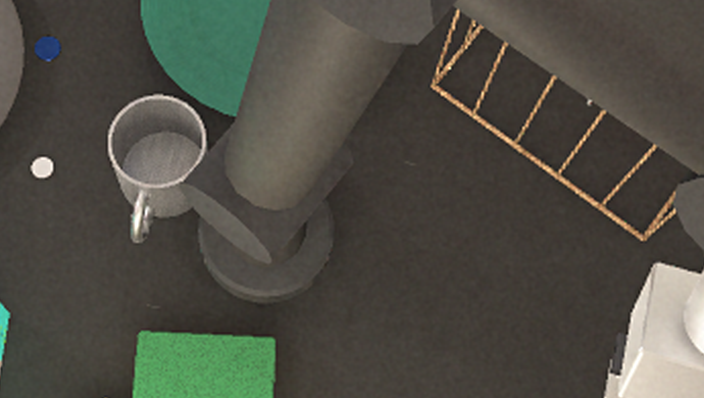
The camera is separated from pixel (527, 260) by 1104 millimetres.
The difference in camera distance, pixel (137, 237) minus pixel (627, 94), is 559 millimetres.
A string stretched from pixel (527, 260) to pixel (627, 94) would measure 644 millimetres.
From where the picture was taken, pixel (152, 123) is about 1085 millimetres away.
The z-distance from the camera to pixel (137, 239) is 1032 millimetres.
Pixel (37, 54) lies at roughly 1126 millimetres from the camera.
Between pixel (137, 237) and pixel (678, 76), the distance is 646 millimetres.
